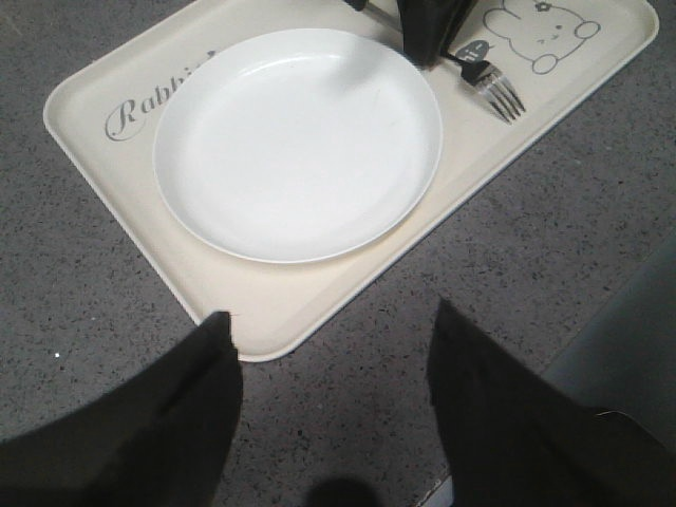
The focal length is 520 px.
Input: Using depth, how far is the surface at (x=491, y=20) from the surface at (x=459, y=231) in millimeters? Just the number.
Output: 179
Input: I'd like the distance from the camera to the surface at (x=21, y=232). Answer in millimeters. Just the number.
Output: 336
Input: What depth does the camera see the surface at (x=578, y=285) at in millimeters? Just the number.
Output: 289
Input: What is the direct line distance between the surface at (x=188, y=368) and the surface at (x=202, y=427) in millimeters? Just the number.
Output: 12
